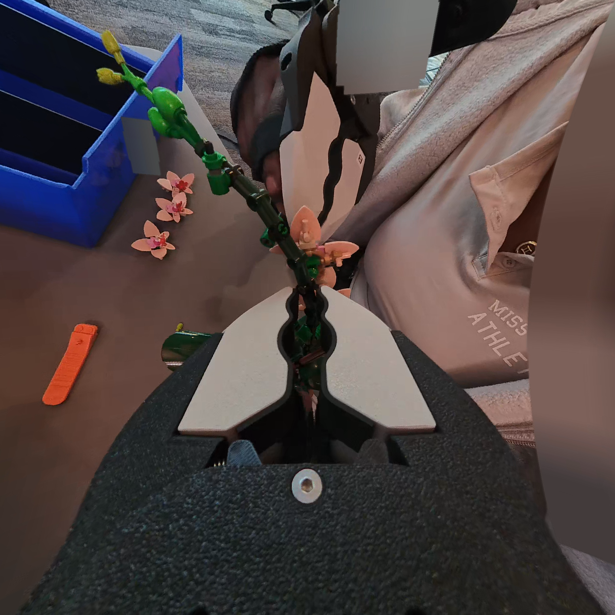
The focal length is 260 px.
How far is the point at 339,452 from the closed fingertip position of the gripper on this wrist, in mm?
182

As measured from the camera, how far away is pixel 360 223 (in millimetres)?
397

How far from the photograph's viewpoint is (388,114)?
0.334 m

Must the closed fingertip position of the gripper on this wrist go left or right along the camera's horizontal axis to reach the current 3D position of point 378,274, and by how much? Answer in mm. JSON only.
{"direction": "right", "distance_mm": 96}

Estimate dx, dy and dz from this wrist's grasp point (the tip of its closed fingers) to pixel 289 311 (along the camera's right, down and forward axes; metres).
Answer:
(-0.008, 0.011, -0.037)

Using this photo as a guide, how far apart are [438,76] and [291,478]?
0.395 m

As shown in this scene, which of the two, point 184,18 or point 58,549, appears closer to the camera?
point 58,549

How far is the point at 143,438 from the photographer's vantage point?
0.062 metres

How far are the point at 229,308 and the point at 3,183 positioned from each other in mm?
207

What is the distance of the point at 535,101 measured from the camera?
0.805ft

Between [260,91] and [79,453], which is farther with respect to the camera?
[79,453]

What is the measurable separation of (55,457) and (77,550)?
25.1 cm

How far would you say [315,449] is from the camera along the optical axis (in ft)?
0.806

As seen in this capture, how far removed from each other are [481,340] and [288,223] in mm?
233

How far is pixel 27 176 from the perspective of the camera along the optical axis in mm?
186

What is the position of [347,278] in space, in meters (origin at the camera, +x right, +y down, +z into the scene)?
(0.078, -0.057, 0.503)

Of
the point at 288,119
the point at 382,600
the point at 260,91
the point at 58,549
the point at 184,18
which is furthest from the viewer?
the point at 184,18

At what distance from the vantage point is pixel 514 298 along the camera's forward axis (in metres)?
0.245

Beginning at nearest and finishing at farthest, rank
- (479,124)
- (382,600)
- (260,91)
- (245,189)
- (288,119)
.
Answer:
(382,600) < (245,189) < (288,119) < (260,91) < (479,124)

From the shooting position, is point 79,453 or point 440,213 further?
point 440,213

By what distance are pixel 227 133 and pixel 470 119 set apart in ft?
4.879

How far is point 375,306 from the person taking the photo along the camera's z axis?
37.5 cm

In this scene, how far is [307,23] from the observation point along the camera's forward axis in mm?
137

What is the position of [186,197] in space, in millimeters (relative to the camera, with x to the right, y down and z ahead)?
(-166, -151, 356)

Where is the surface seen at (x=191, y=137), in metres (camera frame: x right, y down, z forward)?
(-0.047, -0.068, 0.104)

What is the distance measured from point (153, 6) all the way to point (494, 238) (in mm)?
2427

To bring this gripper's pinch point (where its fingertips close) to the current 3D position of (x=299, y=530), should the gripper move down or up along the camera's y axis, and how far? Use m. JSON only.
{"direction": "down", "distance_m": 0.047}
